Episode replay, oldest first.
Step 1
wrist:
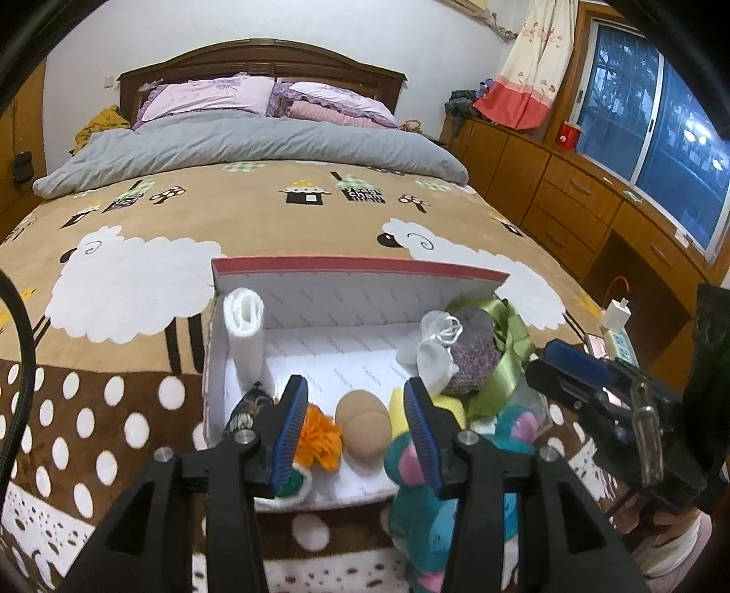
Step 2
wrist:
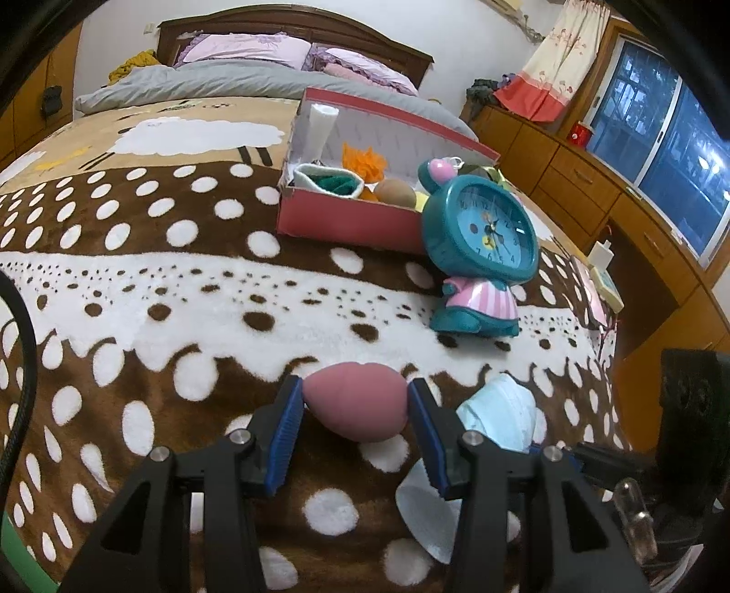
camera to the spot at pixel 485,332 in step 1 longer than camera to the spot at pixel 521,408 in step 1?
Yep.
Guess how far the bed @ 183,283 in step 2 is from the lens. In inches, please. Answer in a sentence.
The bed @ 183,283 in step 2 sits about 6.2 inches away.
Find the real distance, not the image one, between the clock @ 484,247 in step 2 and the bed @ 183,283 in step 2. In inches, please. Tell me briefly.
roughly 8.5 inches
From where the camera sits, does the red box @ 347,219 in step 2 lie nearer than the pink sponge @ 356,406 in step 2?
Nope.
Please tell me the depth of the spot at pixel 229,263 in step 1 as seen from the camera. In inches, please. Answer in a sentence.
Its depth is about 7.3 inches.
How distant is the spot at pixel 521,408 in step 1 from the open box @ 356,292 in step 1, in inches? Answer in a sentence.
That's roughly 6.5 inches.
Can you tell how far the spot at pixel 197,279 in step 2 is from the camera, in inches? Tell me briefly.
Close to 6.3 inches.
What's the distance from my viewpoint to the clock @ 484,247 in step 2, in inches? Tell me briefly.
7.6 inches, roughly.
